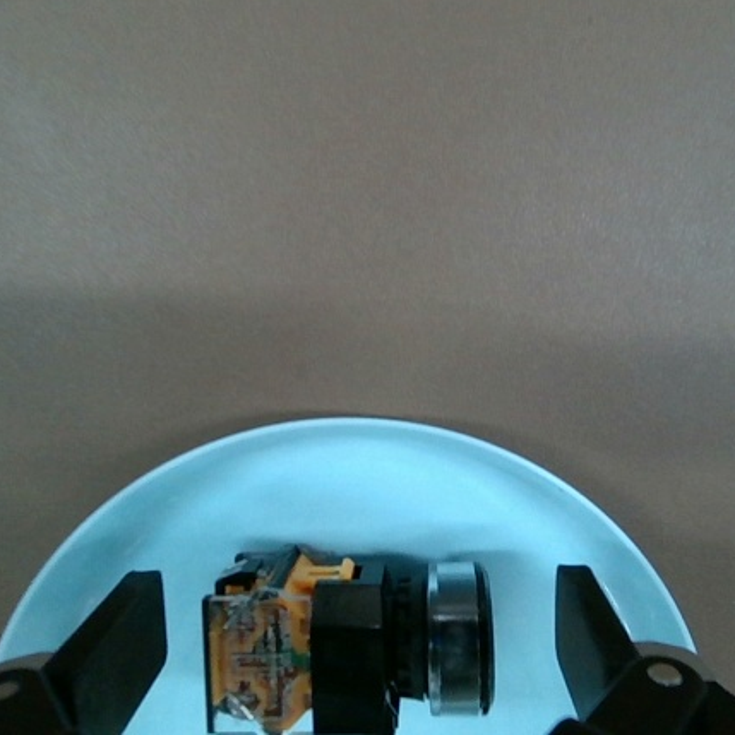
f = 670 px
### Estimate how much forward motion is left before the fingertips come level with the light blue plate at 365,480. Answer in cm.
Approximately 1.5 cm.

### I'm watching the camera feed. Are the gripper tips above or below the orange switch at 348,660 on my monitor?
Above.

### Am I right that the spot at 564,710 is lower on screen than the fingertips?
Yes.

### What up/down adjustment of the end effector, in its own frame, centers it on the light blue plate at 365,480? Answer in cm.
2.1 cm up.

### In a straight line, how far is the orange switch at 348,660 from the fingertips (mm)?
Roughly 19 mm.

